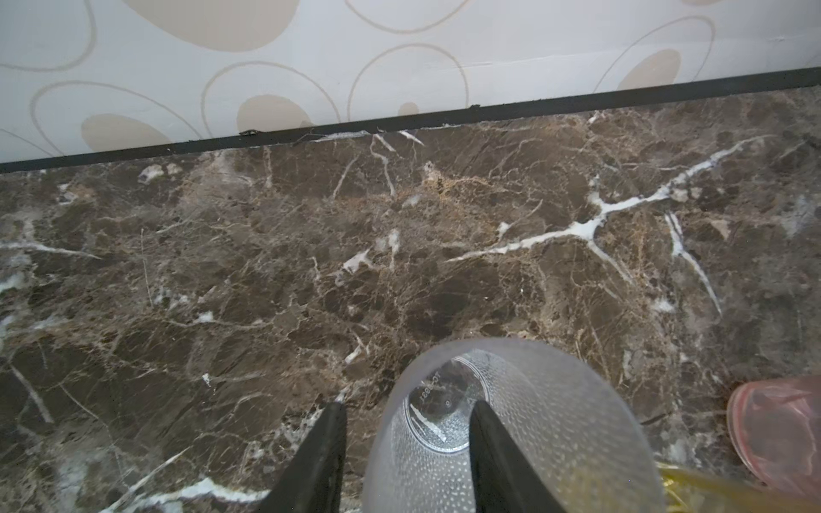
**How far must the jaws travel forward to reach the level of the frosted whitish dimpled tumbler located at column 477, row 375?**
6.3cm

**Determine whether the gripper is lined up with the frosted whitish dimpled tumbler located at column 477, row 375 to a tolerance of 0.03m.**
nope

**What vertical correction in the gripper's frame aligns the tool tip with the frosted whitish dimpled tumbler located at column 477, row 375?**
down by 4.9cm

